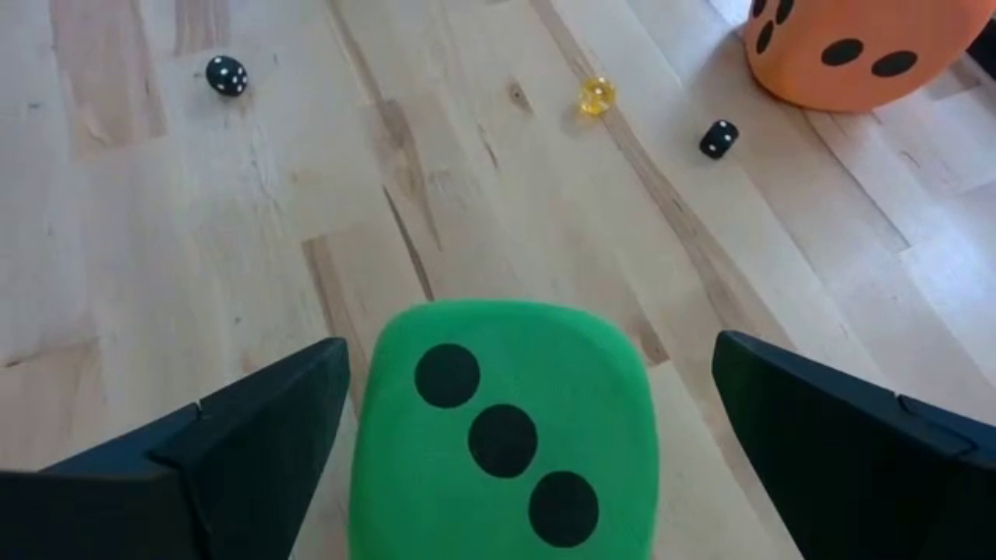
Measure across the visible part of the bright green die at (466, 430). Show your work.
Physical size ≈ 7.5 cm
Edge pixels: (360, 430), (654, 430)
Size in pixels = 654 - 360 = 294 px
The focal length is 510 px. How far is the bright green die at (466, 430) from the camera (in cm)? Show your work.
Depth = focal length · physical size / size in pixels = 510 · 7.5 / 294 = 13.0 cm
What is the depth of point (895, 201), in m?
0.261
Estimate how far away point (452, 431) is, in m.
0.127
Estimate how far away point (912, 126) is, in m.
0.282
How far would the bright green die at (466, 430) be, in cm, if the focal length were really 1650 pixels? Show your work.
Depth = focal length · physical size / size in pixels = 1650 · 7.5 / 294 = 42.1 cm
